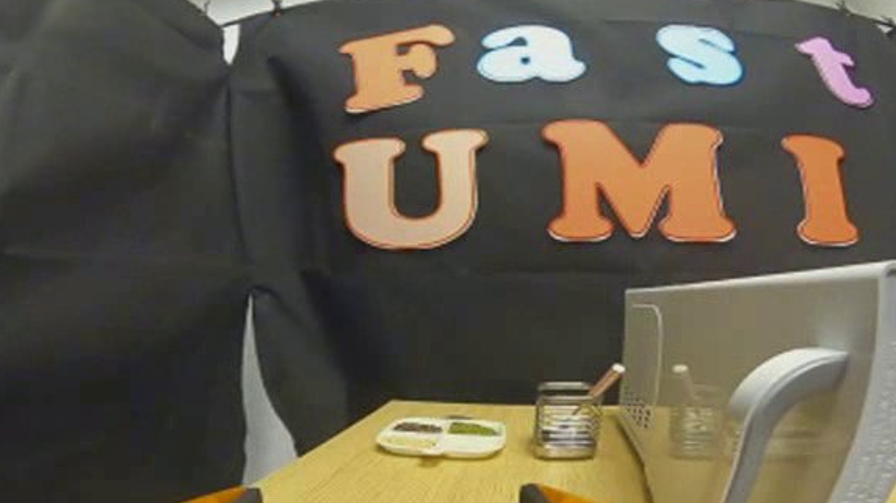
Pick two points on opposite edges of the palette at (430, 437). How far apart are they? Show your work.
Real size ≈ 17.2 cm
Edges: (376, 437), (505, 437)
Size in the image = 505 − 376 = 129 px
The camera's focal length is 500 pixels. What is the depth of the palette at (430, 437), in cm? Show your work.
Distance = focal length × real size / size in the image = 500 × 17.2 / 129 = 66.7 cm
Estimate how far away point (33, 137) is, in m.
0.623
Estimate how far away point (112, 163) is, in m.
0.795
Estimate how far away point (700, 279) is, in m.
0.821
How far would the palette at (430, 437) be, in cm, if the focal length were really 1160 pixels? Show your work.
Distance = focal length × real size / size in the image = 1160 × 17.2 / 129 = 154.7 cm
